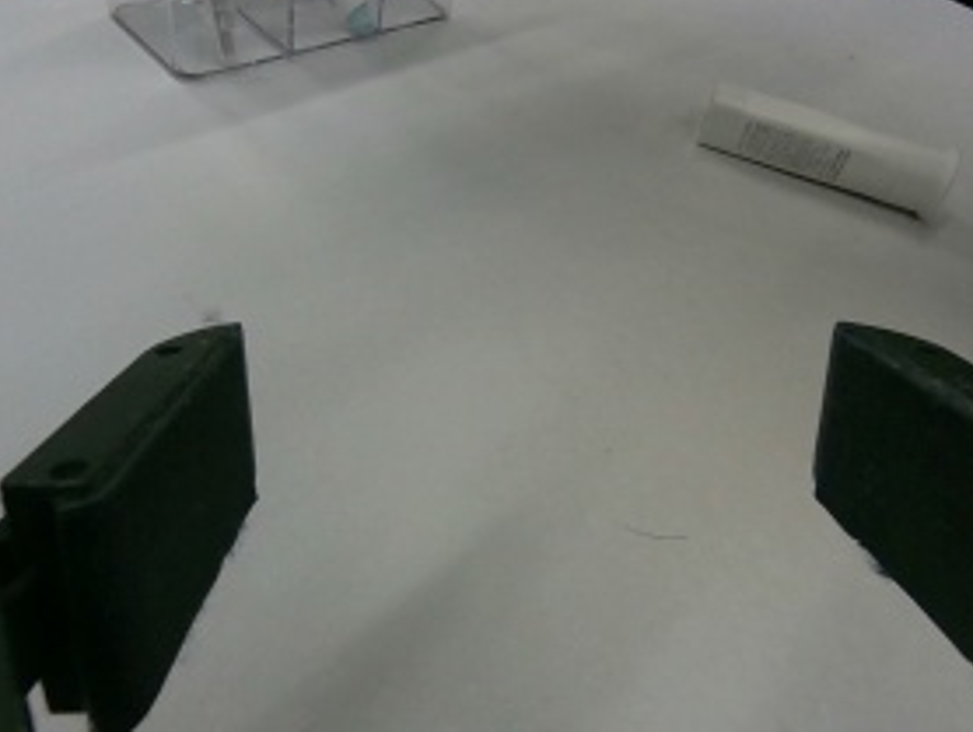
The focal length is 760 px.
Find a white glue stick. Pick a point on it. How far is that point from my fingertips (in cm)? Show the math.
Where the fingertips would meet: pixel (540, 362), depth ≈ 11.4 cm
White glue stick: pixel (782, 134), depth ≈ 27.9 cm
Forward = object depth - fingertip depth = 27.9 - 11.4 = 16.5 cm
Right of the fingertips ≈ 10.3 cm
Down from the fingertips ≈ -7.3 cm
Distance = √(forward² + right² + down²) = √(16.5² + 10.3² + (-7.3)²) = 20.8 cm
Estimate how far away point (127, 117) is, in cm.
24.1
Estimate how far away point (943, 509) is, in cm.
7.6
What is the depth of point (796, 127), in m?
0.28
